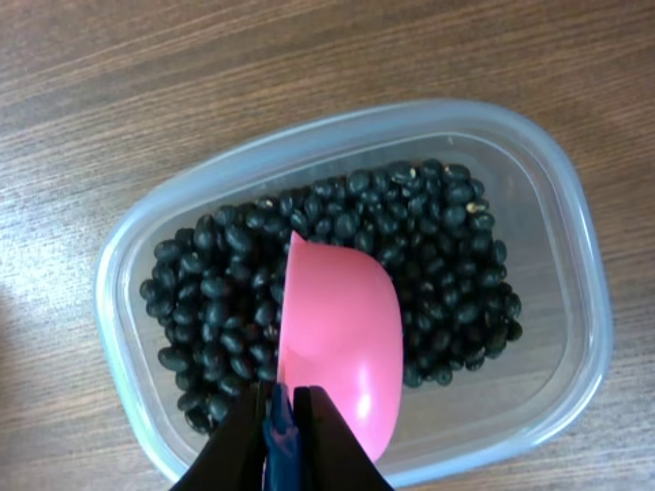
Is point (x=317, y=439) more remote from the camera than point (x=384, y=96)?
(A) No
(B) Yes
A
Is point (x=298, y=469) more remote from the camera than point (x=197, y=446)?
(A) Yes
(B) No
B
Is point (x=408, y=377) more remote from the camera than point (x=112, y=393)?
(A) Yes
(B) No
B
